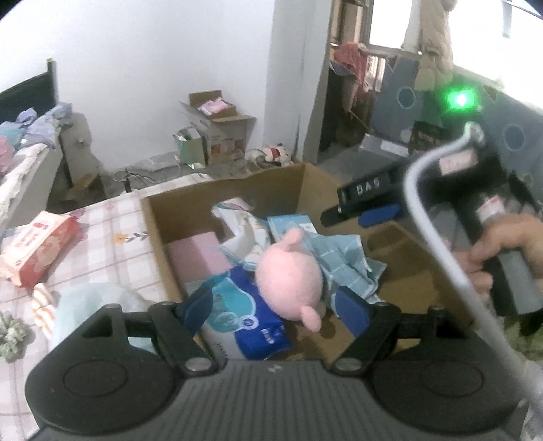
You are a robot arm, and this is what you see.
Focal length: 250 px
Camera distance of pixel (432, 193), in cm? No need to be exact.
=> 19 centimeters
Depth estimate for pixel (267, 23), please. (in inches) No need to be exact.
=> 43 inches
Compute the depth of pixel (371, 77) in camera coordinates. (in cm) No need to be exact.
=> 195 centimeters
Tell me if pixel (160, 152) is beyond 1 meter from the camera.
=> yes
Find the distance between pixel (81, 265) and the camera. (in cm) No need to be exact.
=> 34 centimeters
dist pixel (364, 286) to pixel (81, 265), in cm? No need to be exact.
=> 46 centimeters
